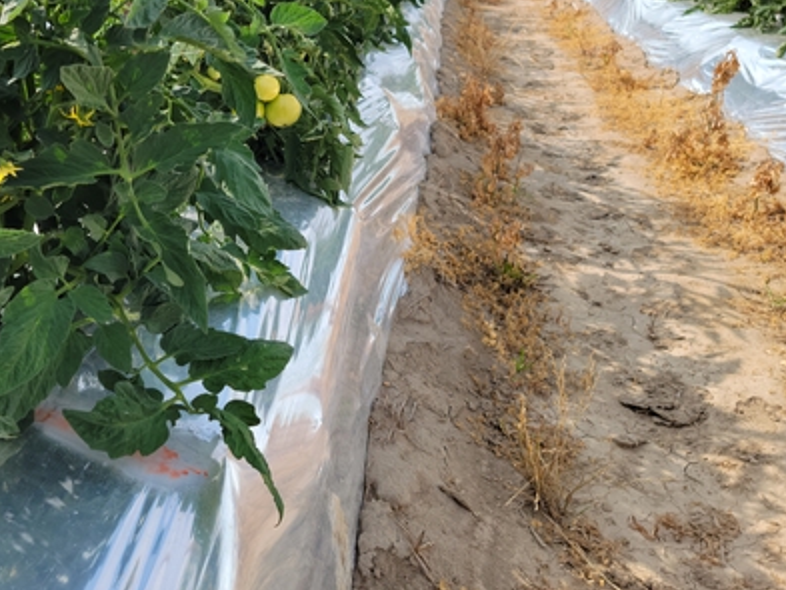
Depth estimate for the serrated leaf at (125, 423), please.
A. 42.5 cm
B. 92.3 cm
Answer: B
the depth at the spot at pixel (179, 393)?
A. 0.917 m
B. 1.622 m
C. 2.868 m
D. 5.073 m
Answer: A
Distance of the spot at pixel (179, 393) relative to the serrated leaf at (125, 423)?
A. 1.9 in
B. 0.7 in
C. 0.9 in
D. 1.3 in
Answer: A
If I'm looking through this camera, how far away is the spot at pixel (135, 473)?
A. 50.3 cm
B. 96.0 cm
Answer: B
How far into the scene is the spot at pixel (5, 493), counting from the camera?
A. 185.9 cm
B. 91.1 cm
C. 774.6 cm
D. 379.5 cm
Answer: B
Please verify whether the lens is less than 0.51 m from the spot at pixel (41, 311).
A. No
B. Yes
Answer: A
